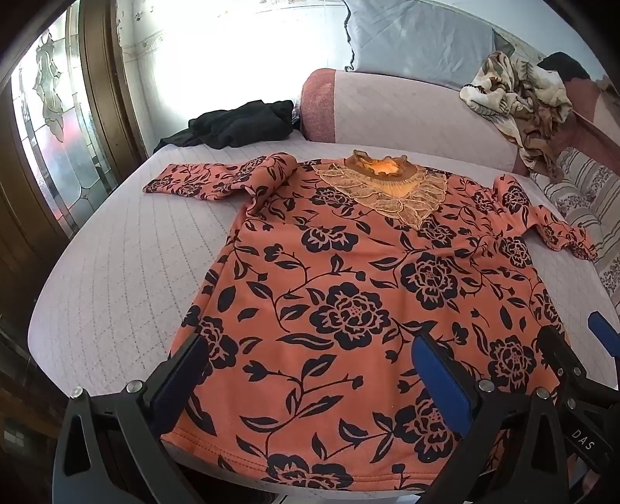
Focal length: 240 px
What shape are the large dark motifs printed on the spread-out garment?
Flowers with leafy stems
Is the separation between the pale quilted bed located at column 116, row 279 and the camera under 10 centimetres?
Nope
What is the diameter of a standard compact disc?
12 centimetres
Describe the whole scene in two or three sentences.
A floral long-sleeved garment with a lacy collar is spread out on a pale, quilted padded surface. Other crumpled fabrics lie behind it near a padded backrest, and a leaded glass panel in a dark frame stands at the left. Dark gripper parts with blue pads reach in from the bottom and right edges.
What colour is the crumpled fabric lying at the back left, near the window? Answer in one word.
Black
Find the distance between the black garment located at column 240, row 124 and the camera.
About 51.7 centimetres from the camera.
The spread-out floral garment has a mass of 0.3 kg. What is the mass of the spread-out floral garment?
The floral garment has a mass of 0.3 kg.
How far does the pink bolster located at column 388, row 113 lie from the point of view of this shot?
Roughly 53.2 centimetres.
